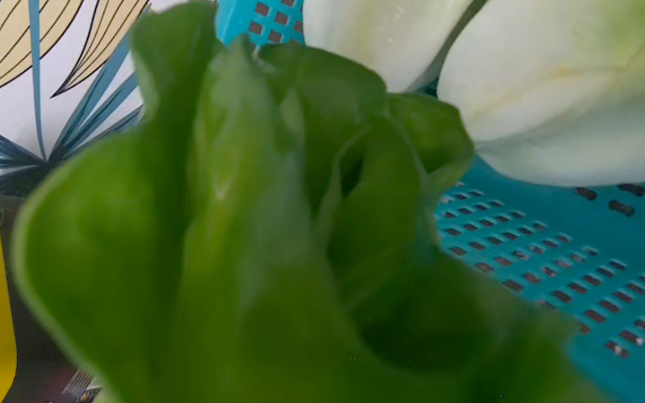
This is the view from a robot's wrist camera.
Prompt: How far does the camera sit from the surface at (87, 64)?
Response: 0.482 meters.

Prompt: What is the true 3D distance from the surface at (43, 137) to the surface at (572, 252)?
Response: 0.510 meters.

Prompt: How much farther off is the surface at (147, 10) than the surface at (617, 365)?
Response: 0.312 meters.

